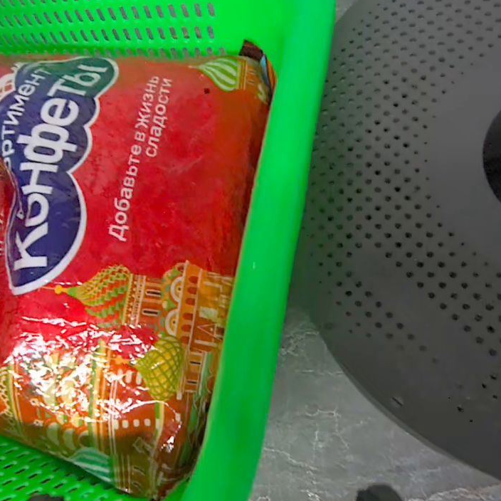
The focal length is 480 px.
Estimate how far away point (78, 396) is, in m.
0.203
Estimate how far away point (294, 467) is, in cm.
21.6
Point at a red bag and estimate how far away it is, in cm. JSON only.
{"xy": [55, 322], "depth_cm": 21.1}
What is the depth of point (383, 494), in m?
0.085
